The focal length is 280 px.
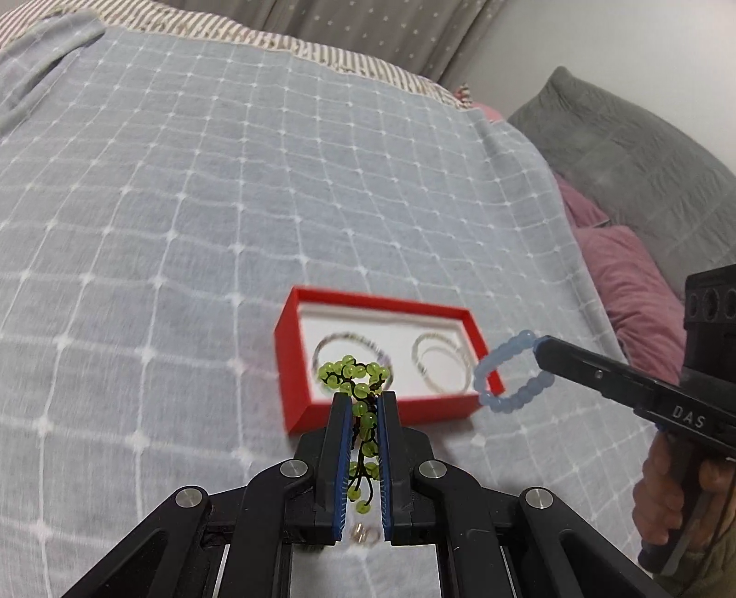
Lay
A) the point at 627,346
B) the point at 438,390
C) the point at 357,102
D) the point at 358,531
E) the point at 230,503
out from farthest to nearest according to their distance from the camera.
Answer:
the point at 357,102 > the point at 627,346 > the point at 438,390 > the point at 358,531 > the point at 230,503

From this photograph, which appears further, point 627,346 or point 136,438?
point 627,346

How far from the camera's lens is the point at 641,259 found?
71.1cm

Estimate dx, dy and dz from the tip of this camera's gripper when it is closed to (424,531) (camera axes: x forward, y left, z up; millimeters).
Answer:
(-66, -13, -17)

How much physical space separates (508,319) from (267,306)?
1.111ft

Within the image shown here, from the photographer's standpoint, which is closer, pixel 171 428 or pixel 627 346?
pixel 171 428

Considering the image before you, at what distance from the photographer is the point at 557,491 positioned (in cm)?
28.7

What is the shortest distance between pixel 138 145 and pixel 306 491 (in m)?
0.515

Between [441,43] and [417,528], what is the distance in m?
2.451

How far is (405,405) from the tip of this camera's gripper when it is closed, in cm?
10.9

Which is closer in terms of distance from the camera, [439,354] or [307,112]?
[439,354]

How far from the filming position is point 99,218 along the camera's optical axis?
0.847 feet

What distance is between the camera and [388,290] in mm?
386

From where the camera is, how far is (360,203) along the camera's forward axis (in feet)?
1.678

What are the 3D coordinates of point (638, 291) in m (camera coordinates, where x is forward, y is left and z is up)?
(0.628, -0.660, 0.043)

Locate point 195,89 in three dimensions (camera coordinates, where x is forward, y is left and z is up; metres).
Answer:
(0.501, 0.345, 0.438)

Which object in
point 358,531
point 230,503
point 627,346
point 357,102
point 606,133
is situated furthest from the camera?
point 606,133

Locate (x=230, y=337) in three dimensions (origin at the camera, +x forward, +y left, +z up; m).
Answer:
(0.255, 0.111, -0.023)

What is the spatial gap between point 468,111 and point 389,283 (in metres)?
0.717

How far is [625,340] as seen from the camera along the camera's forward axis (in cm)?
56.6

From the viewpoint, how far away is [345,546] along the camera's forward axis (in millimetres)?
186

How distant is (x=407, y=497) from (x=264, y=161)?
505 mm

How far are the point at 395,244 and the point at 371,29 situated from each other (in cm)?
199.7

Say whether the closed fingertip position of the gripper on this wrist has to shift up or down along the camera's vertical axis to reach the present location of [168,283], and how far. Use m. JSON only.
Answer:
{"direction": "up", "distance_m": 0.057}

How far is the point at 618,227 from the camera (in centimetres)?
82.7

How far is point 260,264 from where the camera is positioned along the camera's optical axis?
32.2cm

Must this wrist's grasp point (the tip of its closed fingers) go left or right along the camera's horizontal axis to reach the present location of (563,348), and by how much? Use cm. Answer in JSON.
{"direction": "right", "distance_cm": 10.9}
